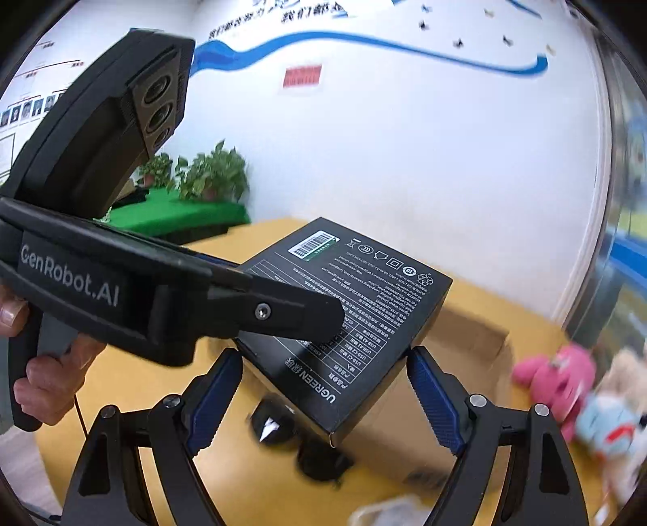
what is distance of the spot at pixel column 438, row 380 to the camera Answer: 3.6 in
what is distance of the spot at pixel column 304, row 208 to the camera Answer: 46.7 in
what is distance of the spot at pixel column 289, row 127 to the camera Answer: 42.5 in
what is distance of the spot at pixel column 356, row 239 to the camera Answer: 6.4 in
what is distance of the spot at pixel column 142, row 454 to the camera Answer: 7.0 in
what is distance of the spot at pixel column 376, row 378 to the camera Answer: 4.0 in
